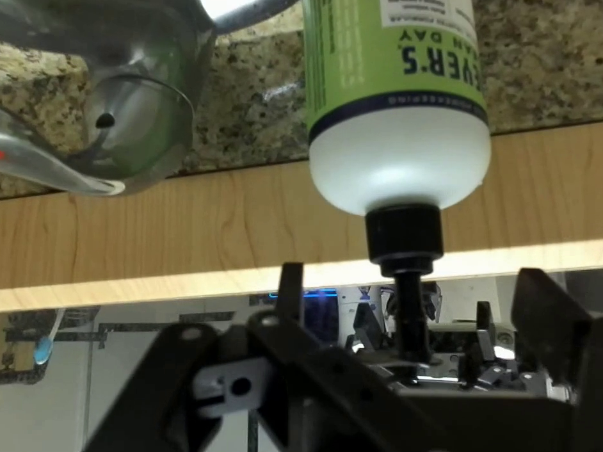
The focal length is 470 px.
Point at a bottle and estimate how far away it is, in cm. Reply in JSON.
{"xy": [395, 103], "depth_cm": 15.5}
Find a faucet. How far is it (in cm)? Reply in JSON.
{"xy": [142, 40], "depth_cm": 19.8}
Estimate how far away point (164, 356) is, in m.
0.10
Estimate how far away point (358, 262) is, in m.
0.23
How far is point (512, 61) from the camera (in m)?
0.24
